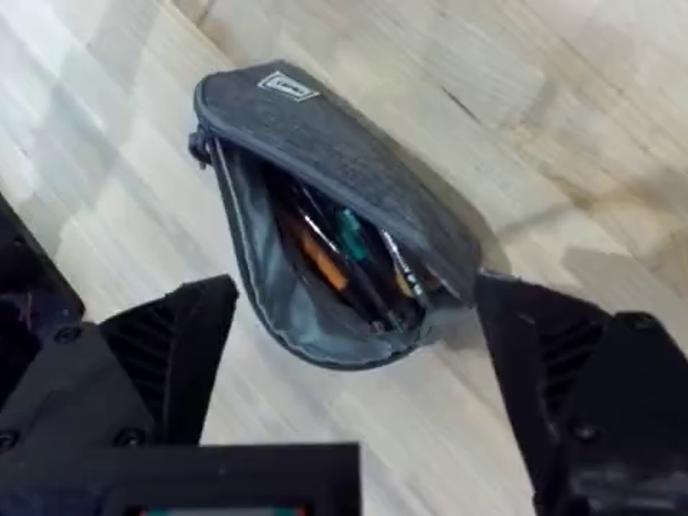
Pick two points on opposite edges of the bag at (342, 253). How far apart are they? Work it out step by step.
Actual span ~ 20.7 cm
Edge pixels: (195, 97), (425, 341)
Span in the image = sqrt((425 - 195)**2 + (341 - 97)**2) = 335 px
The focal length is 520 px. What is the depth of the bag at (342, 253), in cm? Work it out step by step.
Distance from the camera = focal length * actual span / span in the image = 520 * 20.7 / 335 = 32.1 cm
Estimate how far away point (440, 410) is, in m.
0.37
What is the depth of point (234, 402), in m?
0.45
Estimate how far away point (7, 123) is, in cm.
54.5
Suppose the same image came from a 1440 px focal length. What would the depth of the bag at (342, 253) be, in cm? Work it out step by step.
Distance from the camera = focal length * actual span / span in the image = 1440 * 20.7 / 335 = 89.0 cm
